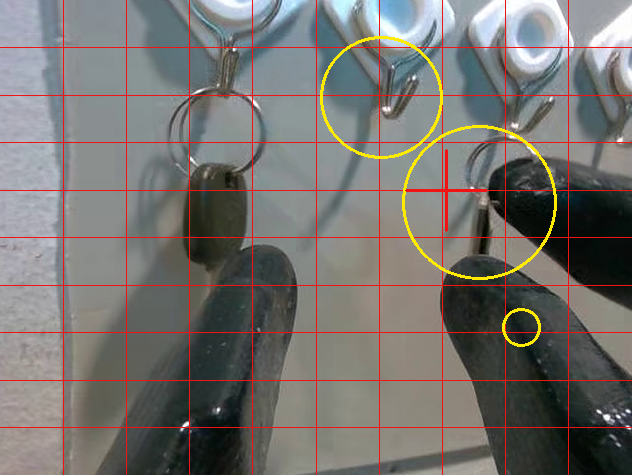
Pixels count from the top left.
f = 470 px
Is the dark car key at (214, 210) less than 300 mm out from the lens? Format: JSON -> {"estimate": true}
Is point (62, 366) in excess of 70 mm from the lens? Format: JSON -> {"estimate": true}
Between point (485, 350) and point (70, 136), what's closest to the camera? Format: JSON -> {"estimate": "point (485, 350)"}
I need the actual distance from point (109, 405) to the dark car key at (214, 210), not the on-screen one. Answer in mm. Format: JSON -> {"estimate_mm": 85}
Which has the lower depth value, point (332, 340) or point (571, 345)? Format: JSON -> {"estimate": "point (571, 345)"}
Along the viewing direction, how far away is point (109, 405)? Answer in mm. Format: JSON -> {"estimate_mm": 168}
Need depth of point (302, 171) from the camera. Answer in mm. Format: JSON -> {"estimate_mm": 165}
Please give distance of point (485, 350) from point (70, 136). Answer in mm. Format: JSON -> {"estimate_mm": 133}
